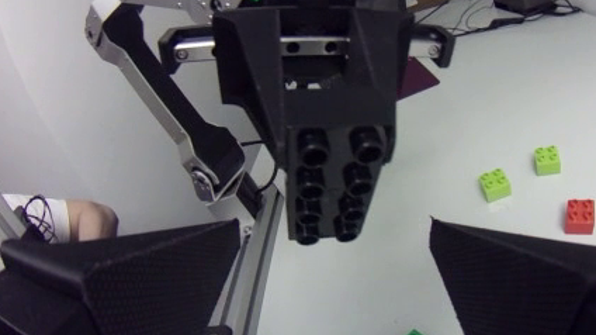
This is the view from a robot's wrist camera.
What depth would a depth sensor at the camera report for the spot at pixel (547, 19)?
Answer: 44.0cm
Measure how much further back the spot at pixel (512, 6) is relative to the spot at pixel (118, 256).
Answer: 44.2cm
Need depth of the spot at pixel (463, 192) from the camera.
Answer: 38.9cm
